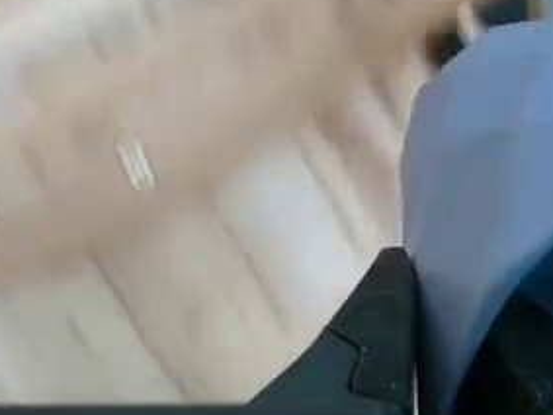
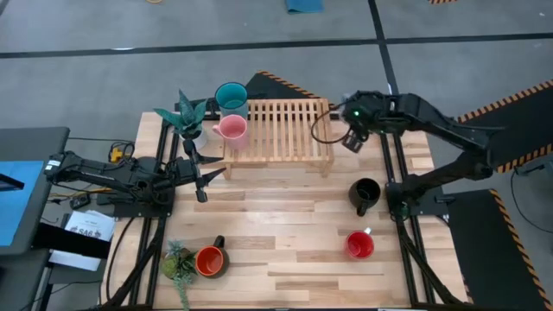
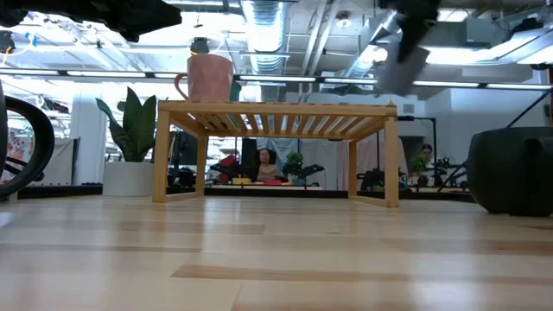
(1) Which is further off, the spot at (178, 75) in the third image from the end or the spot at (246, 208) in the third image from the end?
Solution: the spot at (246, 208) in the third image from the end
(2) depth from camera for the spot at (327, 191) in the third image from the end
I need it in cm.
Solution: 40.5 centimetres
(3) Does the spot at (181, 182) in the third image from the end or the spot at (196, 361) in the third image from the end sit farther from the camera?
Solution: the spot at (196, 361) in the third image from the end
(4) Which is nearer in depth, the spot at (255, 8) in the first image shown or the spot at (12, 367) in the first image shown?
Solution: the spot at (255, 8) in the first image shown
